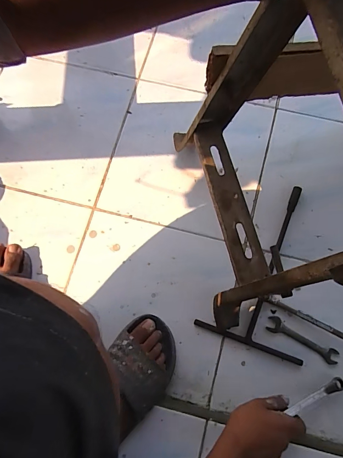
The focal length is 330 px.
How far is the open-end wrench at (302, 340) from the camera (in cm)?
56.7
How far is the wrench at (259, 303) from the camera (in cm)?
59.5
